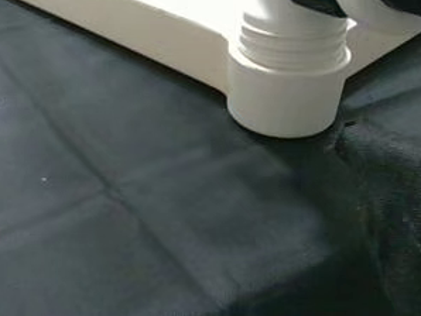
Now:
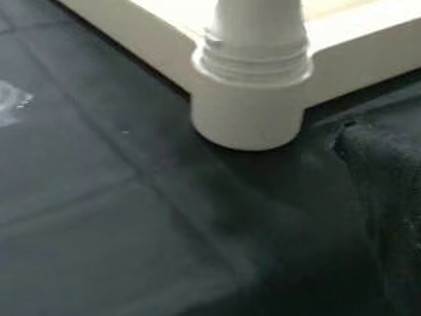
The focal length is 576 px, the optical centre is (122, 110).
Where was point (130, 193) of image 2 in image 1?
[98, 210]
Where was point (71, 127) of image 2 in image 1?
[38, 138]
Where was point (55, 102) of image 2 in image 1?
[23, 111]
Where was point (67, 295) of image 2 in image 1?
out of view
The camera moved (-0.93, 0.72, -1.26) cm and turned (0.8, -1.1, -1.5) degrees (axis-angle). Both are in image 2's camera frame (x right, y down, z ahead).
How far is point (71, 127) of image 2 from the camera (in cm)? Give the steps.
In image 1: (38, 138)
Lens distortion: small
With the camera's turn undone = (38, 138) rotated by (-0.8, 1.1, 1.5) degrees = (48, 144)
Disparity in x = 48 - 71 = -23 px
Pixels from centre = 48 - 122 = -74 px
Depth = (focal length * move right - pixels from centre * move ahead) / disparity = (576 * (-0.93) - (-74) * (-1.26)) / (-23) = (-535.68 - 93.24) / (-23) = -628.92 / (-23) = 27.3 cm
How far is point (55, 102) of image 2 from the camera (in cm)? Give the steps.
In image 1: (23, 111)
Lens distortion: small
With the camera's turn undone = (23, 111) rotated by (-0.8, 1.1, 1.5) degrees = (34, 117)
Disparity in x = 34 - 55 = -21 px
Pixels from centre = 34 - 122 = -88 px
Depth = (focal length * move right - pixels from centre * move ahead) / disparity = (576 * (-0.93) - (-88) * (-1.26)) / (-21) = (-535.68 - 110.88) / (-21) = -646.56 / (-21) = 30.8 cm
